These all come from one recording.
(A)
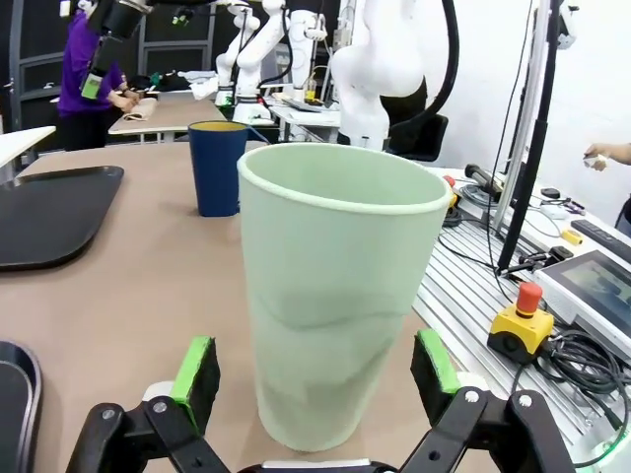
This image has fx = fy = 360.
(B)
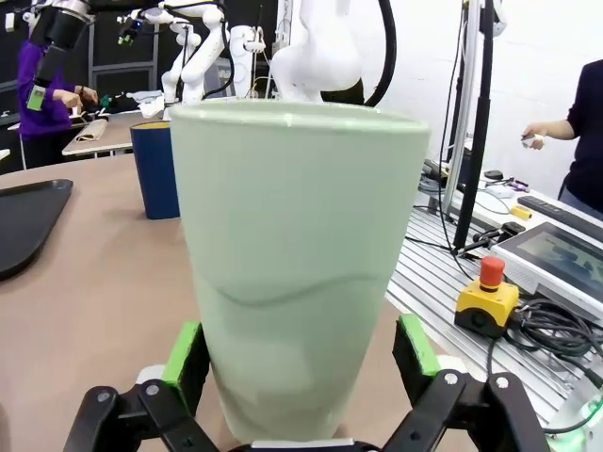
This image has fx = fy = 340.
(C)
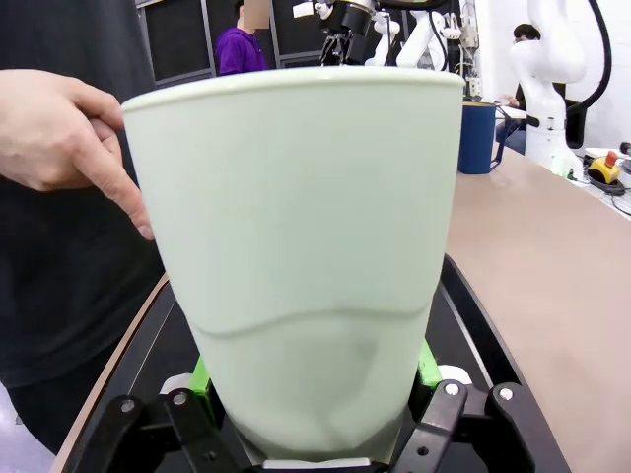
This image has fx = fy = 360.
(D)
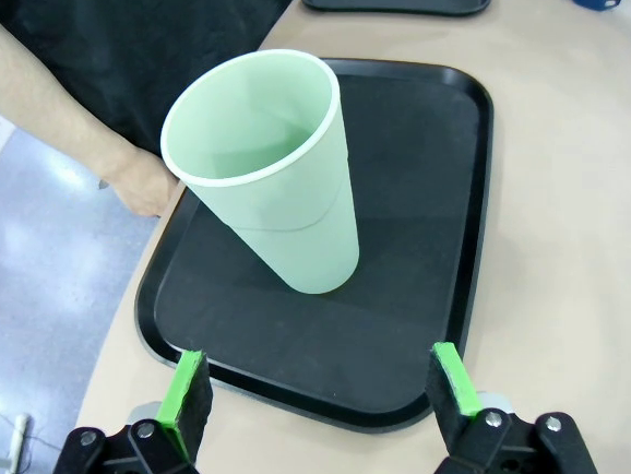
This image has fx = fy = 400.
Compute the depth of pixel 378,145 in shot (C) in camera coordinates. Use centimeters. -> 6.1 centimetres or so.
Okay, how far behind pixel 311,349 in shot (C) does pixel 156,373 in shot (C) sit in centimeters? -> Roughly 14.3 centimetres farther from the camera.
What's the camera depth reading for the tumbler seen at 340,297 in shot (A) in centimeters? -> 12.1 centimetres.
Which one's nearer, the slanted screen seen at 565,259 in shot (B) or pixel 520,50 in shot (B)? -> That would be the slanted screen seen at 565,259 in shot (B).
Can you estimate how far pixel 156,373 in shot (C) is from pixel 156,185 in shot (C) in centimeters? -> approx 20.4 centimetres
